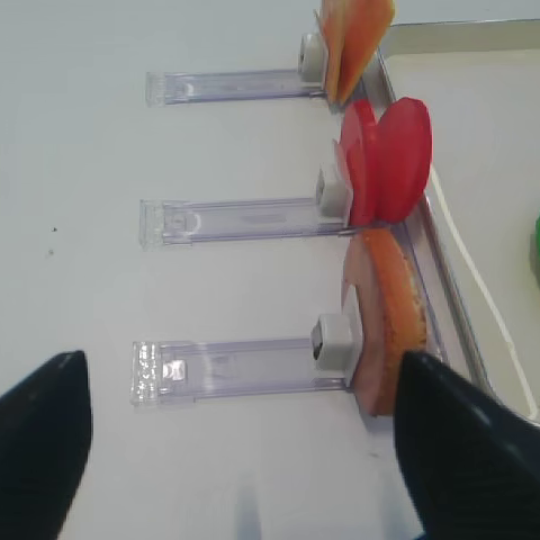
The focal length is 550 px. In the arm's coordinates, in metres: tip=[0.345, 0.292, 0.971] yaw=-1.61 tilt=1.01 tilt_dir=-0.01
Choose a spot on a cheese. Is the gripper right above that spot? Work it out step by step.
Cheese: at (351, 39)
Where the gripper would land: (259, 530)
Offset right in the picture: about 0.083 m
Offset up in the picture: about 0.328 m
Picture right, in the arm's axes = (cos(yaw), sin(yaw)) = (cos(-1.61), sin(-1.61)) = (-0.039, -0.999)
Picture up, in the arm's axes = (-sin(yaw), cos(yaw)) = (0.999, -0.039)
Move = offset right * picture right + offset up * picture up = 0.083 * (-0.039, -0.999) + 0.328 * (0.999, -0.039) = (0.324, -0.096) m
New position = tip + move = (0.345, 0.292) + (0.324, -0.096) = (0.669, 0.196) m
Distance to move = sqrt(0.324^2 + (-0.096)^2) = 0.338 m
Lined up (within 0.02 m)? 0.338 >= 0.02, so no
